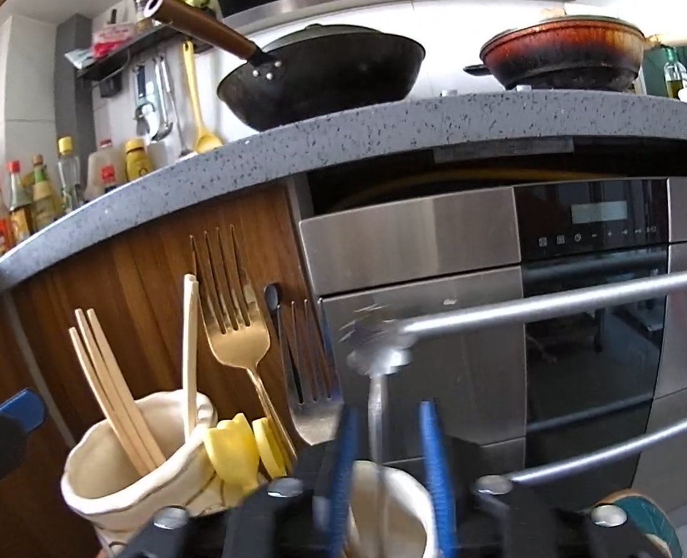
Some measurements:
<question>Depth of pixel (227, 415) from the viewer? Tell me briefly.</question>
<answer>Pixel (227, 415) appears at a camera distance of 16.1 inches.</answer>
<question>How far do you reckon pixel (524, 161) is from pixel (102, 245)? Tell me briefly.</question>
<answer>A string stretched from pixel (524, 161) to pixel (102, 245) would measure 19.7 inches.</answer>
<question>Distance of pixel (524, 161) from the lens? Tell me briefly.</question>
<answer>Measured from the camera, pixel (524, 161) is 15.9 inches away.</answer>
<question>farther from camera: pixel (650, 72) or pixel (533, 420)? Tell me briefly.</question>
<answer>As for pixel (650, 72) and pixel (533, 420), the farther away is pixel (650, 72).</answer>
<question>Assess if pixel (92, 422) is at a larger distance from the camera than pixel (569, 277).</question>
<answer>yes</answer>
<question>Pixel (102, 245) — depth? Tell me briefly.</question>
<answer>From the lens, pixel (102, 245) is about 14.6 inches away.</answer>
